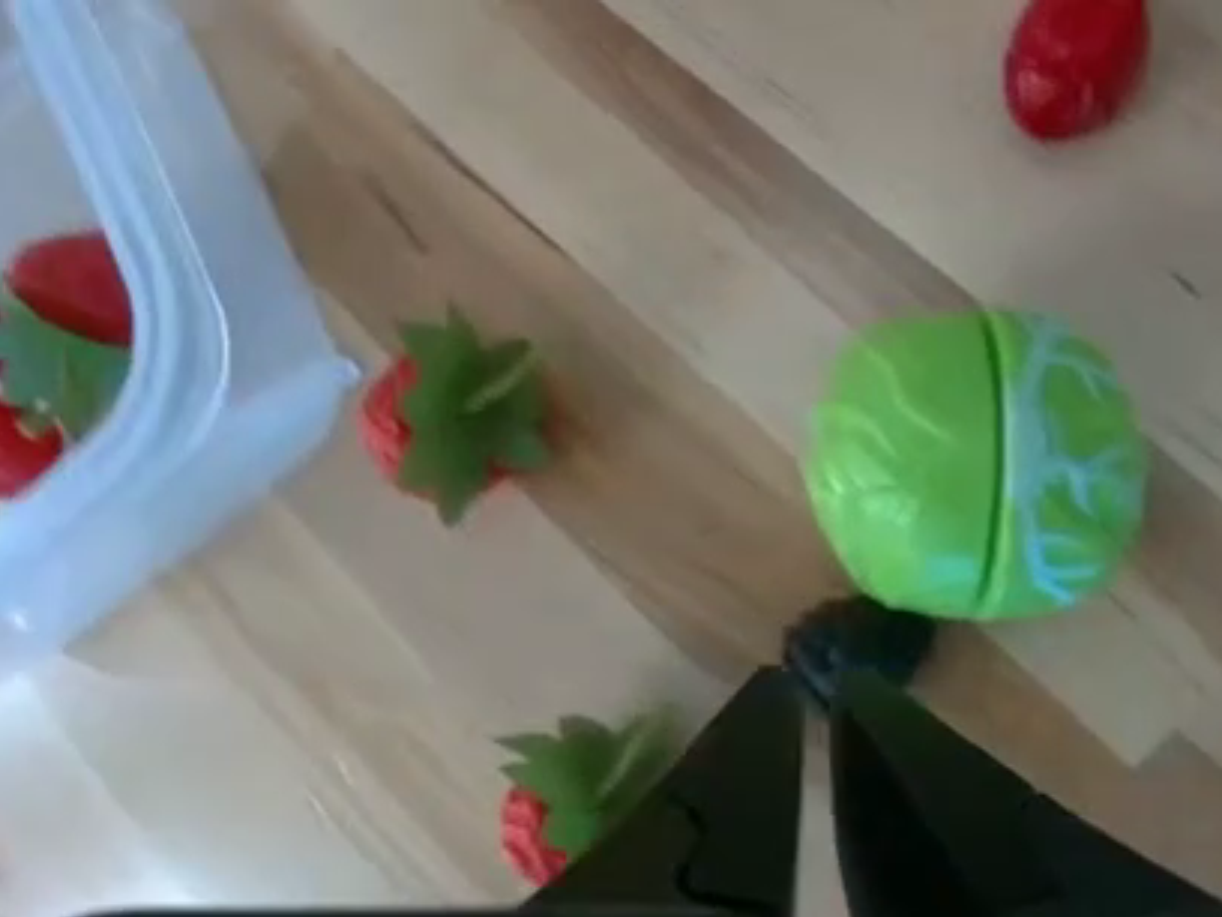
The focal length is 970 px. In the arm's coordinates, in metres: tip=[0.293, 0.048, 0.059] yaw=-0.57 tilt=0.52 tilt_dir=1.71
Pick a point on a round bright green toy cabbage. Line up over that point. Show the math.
Round bright green toy cabbage: at (977, 465)
Going straight down, the gripper lands at: (939, 665)
Gap right in the picture: about 0.012 m
Gap up in the picture: about 0.031 m
Picture right, in the arm's axes = (cos(yaw), sin(yaw)) = (cos(-0.57), sin(-0.57)) = (0.842, -0.540)
Picture up, in the arm's axes = (-sin(yaw), cos(yaw)) = (0.540, 0.842)
Move = gap right * picture right + gap up * picture up = 0.012 * (0.842, -0.540) + 0.031 * (0.540, 0.842) = (0.027, 0.020) m
Goal = tip + move = (0.293, 0.048) + (0.027, 0.020) = (0.320, 0.068) m
Length of the move = sqrt(0.027^2 + 0.020^2) = 0.034 m
Lined up before moving (within 0.02 m)? 0.034 >= 0.02, so no
